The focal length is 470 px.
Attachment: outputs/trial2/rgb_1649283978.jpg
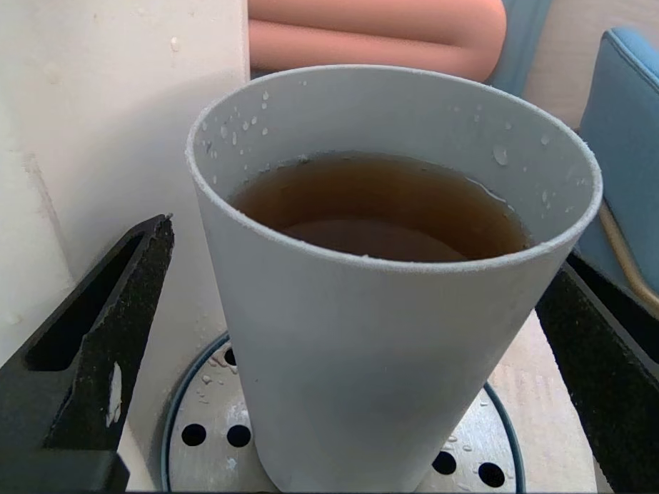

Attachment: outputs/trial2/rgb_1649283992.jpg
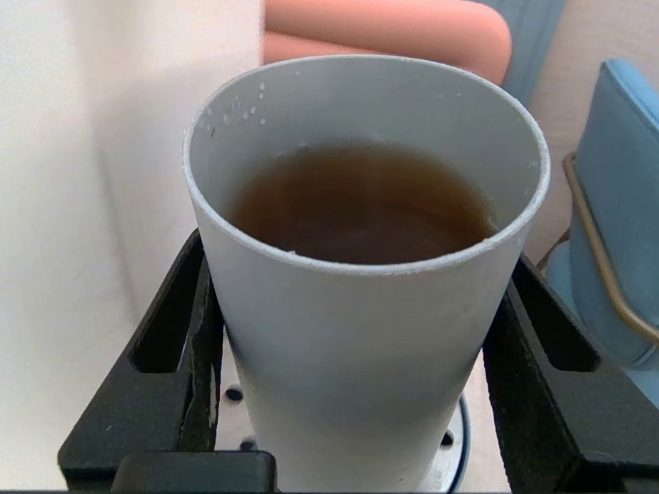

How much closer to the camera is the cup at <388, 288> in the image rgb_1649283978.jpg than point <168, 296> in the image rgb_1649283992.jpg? 3.0cm
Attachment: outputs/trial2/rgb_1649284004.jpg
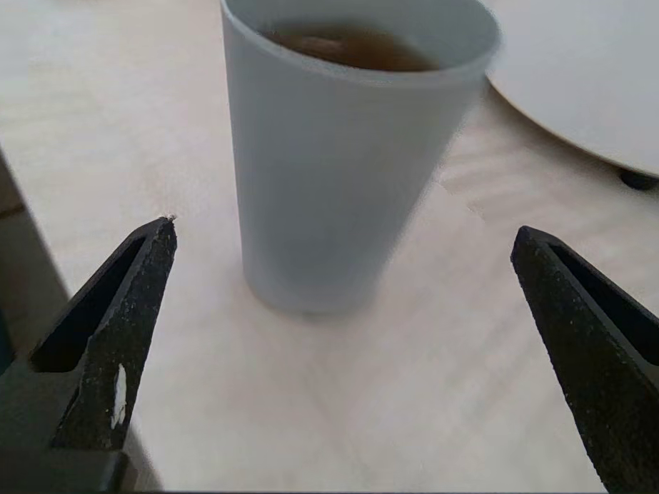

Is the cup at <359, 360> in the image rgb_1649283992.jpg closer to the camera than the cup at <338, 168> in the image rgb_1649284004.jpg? yes
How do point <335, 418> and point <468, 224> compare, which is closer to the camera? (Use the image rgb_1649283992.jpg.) point <335, 418>
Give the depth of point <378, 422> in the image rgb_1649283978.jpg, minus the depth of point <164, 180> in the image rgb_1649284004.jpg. -14.1cm
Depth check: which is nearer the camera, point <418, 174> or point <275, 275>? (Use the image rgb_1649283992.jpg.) point <275, 275>
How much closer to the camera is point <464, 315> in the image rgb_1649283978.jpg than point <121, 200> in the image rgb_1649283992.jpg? 5.6cm
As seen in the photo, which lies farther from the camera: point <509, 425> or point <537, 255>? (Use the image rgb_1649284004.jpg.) point <509, 425>
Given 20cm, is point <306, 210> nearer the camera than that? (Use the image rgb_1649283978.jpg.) yes
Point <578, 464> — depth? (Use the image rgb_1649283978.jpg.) roughly 20.9cm
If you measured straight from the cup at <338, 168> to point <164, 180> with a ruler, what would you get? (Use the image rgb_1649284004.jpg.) roughly 13.3cm
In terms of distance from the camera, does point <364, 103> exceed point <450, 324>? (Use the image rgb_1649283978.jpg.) yes
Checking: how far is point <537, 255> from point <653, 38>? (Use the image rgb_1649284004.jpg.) roughly 18.9cm
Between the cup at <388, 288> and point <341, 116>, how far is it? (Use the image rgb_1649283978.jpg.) roughly 6.7cm
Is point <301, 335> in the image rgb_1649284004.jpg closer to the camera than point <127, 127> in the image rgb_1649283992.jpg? no
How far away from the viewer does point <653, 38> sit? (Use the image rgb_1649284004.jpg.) roughly 23.5cm
